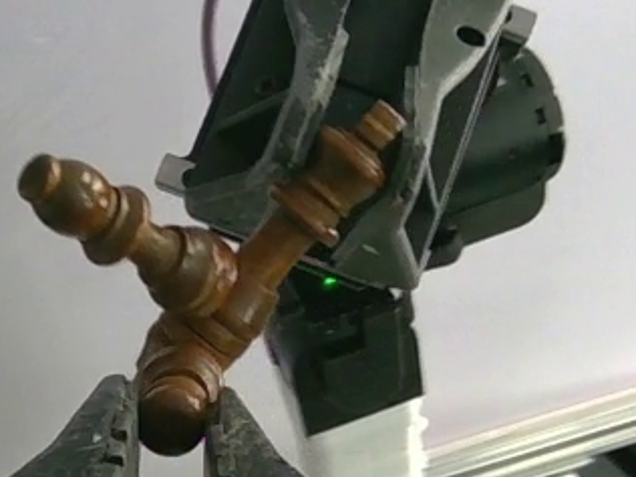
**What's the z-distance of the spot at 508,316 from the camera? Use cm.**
I'd say 82 centimetres.

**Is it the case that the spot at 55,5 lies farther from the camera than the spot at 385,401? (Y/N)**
Y

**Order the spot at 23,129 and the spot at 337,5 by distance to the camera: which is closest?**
Should be the spot at 337,5.

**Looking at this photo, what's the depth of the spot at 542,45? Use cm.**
72 centimetres or so.

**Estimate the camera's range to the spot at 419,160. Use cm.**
Around 17 centimetres.

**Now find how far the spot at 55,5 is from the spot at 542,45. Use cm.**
About 37 centimetres.

